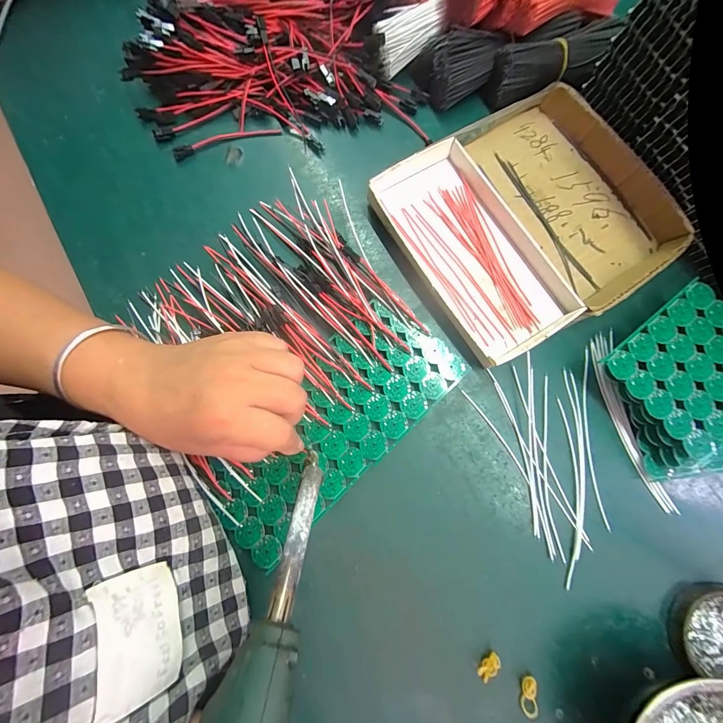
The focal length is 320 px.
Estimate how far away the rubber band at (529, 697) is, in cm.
22.6
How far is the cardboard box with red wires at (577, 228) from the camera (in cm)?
28.1
